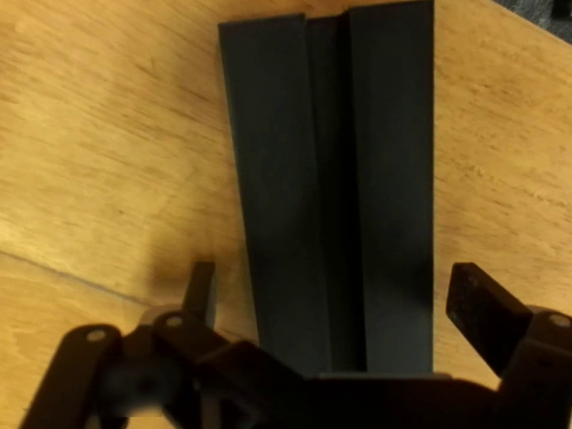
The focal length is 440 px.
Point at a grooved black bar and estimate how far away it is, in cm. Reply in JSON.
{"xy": [391, 27], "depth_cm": 12.7}
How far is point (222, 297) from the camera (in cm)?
16.5
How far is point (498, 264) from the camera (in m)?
0.167
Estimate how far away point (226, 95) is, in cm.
14.3
